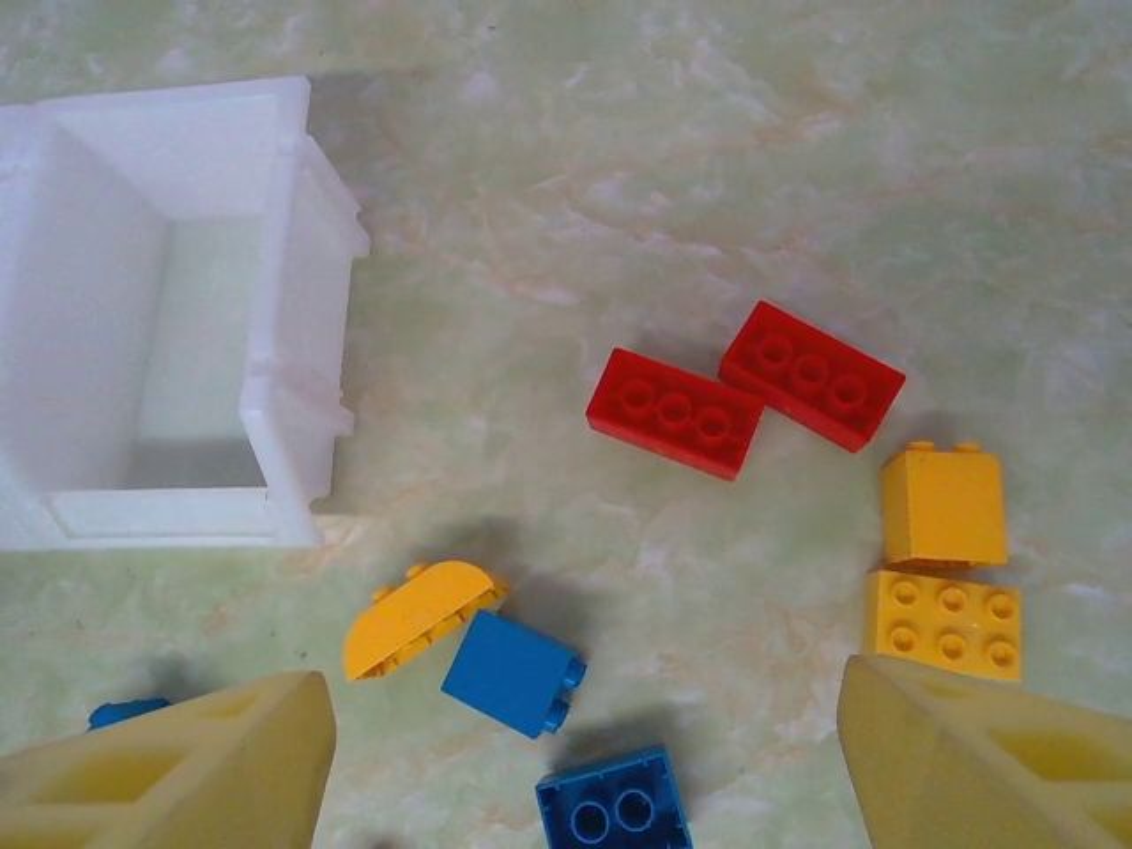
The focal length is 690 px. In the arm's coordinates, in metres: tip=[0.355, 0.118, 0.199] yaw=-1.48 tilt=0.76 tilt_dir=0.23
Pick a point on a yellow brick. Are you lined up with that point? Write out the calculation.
Yellow brick: at (945, 513)
Where the gripper would land if lowered straight down: (647, 668)
Gap right in the image ~ 0.109 m
Gap up in the image ~ 0.049 m
Image right, in the arm's axes = (cos(yaw), sin(yaw)) = (cos(-1.48), sin(-1.48)) = (0.091, -0.996)
Image up, in the arm's axes = (-sin(yaw), cos(yaw)) = (0.996, 0.091)
Move = gap right * image right + gap up * image up = 0.109 * (0.091, -0.996) + 0.049 * (0.996, 0.091) = (0.059, -0.104) m
Target = tip + move = (0.355, 0.118) + (0.059, -0.104) = (0.414, 0.014) m
Length of the move = sqrt(0.059**2 + (-0.104)**2) = 0.120 m
Lined up (within 0.02 m)? 0.120 >= 0.02, so no
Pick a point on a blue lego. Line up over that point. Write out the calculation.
Blue lego: at (508, 673)
Where the gripper would land if lowered straight down: (647, 668)
Gap right in the image ~ -0.047 m
Gap up in the image ~ -0.001 m
Image right, in the arm's axes = (cos(yaw), sin(yaw)) = (cos(-1.48), sin(-1.48)) = (0.091, -0.996)
Image up, in the arm's axes = (-sin(yaw), cos(yaw)) = (0.996, 0.091)
Move = gap right * image right + gap up * image up = -0.047 * (0.091, -0.996) + (-0.001) * (0.996, 0.091) = (-0.005, 0.047) m
Target = tip + move = (0.355, 0.118) + (-0.005, 0.047) = (0.350, 0.165) m
Length of the move = sqrt((-0.005)**2 + 0.047**2) = 0.047 m
Already lined up (within 0.02 m)? 0.047 >= 0.02, so no
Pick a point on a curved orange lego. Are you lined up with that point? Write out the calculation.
Curved orange lego: at (414, 614)
Where the gripper would land if lowered straight down: (647, 668)
Gap right in the image ~ -0.082 m
Gap up in the image ~ 0.021 m
Image right, in the arm's axes = (cos(yaw), sin(yaw)) = (cos(-1.48), sin(-1.48)) = (0.091, -0.996)
Image up, in the arm's axes = (-sin(yaw), cos(yaw)) = (0.996, 0.091)
Move = gap right * image right + gap up * image up = -0.082 * (0.091, -0.996) + 0.021 * (0.996, 0.091) = (0.013, 0.084) m
Target = tip + move = (0.355, 0.118) + (0.013, 0.084) = (0.368, 0.202) m
Length of the move = sqrt(0.013**2 + 0.084**2) = 0.085 m
Lined up (within 0.02 m)? 0.085 >= 0.02, so no
